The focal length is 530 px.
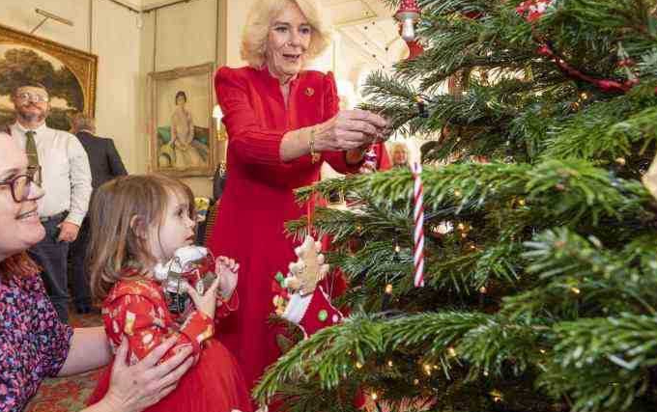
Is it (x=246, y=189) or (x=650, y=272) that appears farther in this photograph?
(x=246, y=189)

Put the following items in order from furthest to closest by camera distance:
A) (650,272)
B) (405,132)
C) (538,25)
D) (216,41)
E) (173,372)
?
(216,41)
(173,372)
(405,132)
(538,25)
(650,272)

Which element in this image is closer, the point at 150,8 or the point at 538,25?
the point at 538,25

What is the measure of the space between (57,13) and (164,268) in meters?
6.18

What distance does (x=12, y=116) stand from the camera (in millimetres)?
5875

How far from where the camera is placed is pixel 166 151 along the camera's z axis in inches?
281

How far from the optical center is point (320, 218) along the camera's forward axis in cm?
93

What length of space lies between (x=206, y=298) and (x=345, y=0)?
5117 mm

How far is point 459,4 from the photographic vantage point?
768 millimetres

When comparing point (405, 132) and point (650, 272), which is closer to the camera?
point (650, 272)

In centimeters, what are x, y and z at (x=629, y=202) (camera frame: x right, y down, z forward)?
(26, 0, 45)

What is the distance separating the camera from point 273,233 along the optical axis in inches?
59.9

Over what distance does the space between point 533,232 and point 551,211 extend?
179mm

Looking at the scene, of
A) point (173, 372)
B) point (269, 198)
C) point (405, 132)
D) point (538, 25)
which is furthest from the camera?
point (269, 198)

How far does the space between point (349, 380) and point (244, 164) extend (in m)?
0.85

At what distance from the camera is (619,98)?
60cm

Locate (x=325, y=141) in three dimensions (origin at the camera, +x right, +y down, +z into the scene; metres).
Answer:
(-0.01, -0.14, 1.13)

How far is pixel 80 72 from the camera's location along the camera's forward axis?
21.5ft

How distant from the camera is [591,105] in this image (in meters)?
0.66

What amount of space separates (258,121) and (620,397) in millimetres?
1170

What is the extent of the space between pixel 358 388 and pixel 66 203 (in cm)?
342

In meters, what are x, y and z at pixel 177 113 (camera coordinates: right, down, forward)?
(-2.01, -1.23, 7.05)

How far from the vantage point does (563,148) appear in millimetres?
550
